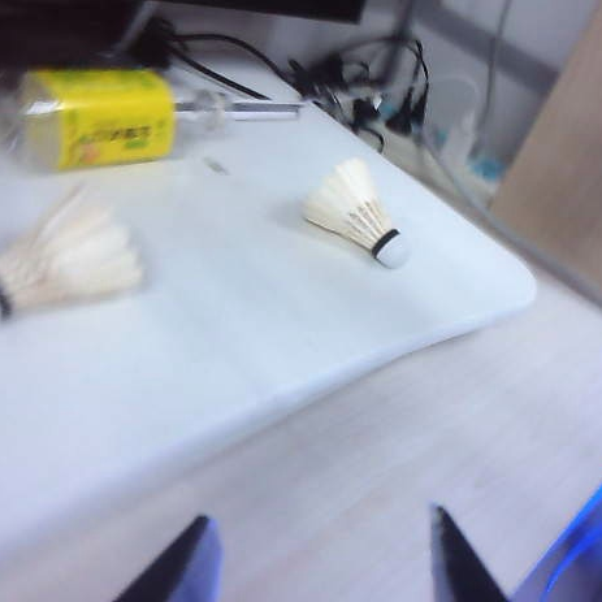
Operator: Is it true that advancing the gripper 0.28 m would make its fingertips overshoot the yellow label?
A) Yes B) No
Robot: B
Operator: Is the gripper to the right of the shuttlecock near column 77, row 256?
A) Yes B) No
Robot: A
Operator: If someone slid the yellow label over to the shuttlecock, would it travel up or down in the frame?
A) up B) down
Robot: B
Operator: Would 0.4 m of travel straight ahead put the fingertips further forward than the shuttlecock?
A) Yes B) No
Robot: A
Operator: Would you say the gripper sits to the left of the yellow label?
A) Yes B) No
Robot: B
